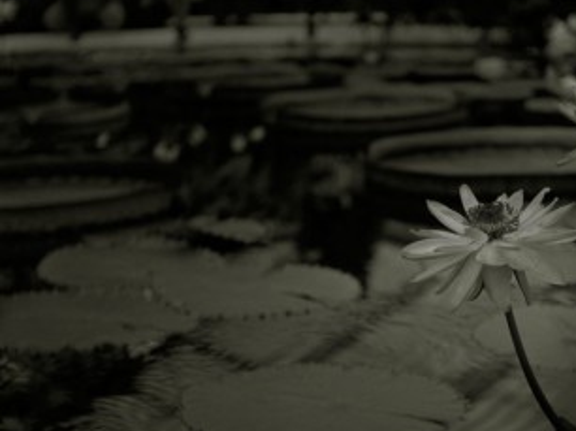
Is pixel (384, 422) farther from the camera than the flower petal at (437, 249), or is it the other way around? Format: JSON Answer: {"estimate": "pixel (384, 422)"}
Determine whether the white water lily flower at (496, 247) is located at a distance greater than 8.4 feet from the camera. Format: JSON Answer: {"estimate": false}
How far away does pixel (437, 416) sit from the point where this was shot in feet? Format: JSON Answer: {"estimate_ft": 6}
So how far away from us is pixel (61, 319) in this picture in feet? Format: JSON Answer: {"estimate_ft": 7}
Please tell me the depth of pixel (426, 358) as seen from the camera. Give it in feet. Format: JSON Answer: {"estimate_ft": 7}
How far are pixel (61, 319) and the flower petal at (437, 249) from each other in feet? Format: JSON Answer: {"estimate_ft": 3}
